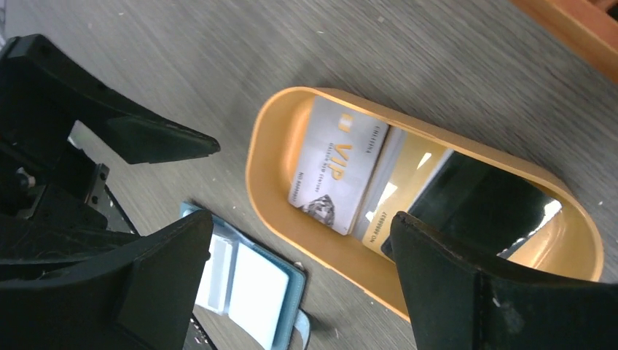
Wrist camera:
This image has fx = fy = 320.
To drag the tan dish seen at (x=562, y=251) toward the centre of the photo, which way should it be pulled, left or right?
A: right B: left
B
Say someone nudges the tan dish seen at (x=562, y=251) straight away from the middle of the picture. Would it slide left or right?
A: left B: right
B
